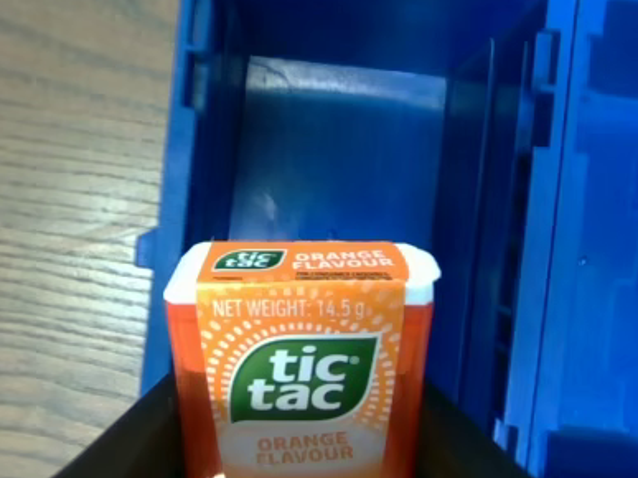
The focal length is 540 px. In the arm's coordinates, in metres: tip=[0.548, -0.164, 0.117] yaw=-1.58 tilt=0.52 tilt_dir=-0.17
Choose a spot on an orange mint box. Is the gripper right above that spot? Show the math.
Orange mint box: pixel (305, 342)
Where the gripper would land: (289, 405)
Gap right in the picture ≈ 0.001 m
Gap up in the picture ≈ 0.017 m
Picture right, in the arm's axes = (cos(yaw), sin(yaw)) = (cos(-1.58), sin(-1.58)) = (-0.009, -1.000)
Picture up, in the arm's axes = (-sin(yaw), cos(yaw)) = (1.000, -0.009)
Move = gap right × picture right + gap up × picture up = 0.001 × (-0.009, -1.000) + 0.017 × (1.000, -0.009) = (0.017, -0.001) m
Goal = tip + move = (0.548, -0.164) + (0.017, -0.001) = (0.565, -0.165) m
Length of the move = √(0.017² + (-0.001)²) = 0.017 m
Lined up (within 0.02 m)? 0.017 < 0.02, so yes
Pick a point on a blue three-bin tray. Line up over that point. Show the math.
Blue three-bin tray: pixel (205, 106)
Where the gripper would land: (289, 405)
Gap right in the picture ≈ -0.022 m
Gap up in the picture ≈ 0.064 m
Picture right, in the arm's axes = (cos(yaw), sin(yaw)) = (cos(-1.58), sin(-1.58)) = (-0.009, -1.000)
Picture up, in the arm's axes = (-sin(yaw), cos(yaw)) = (1.000, -0.009)
Move = gap right × picture right + gap up × picture up = -0.022 × (-0.009, -1.000) + 0.064 × (1.000, -0.009) = (0.064, 0.021) m
Goal = tip + move = (0.548, -0.164) + (0.064, 0.021) = (0.612, -0.143) m
Length of the move = √(0.064² + 0.021²) = 0.067 m
Already lined up (within 0.02 m)? 0.067 ≥ 0.02, so no
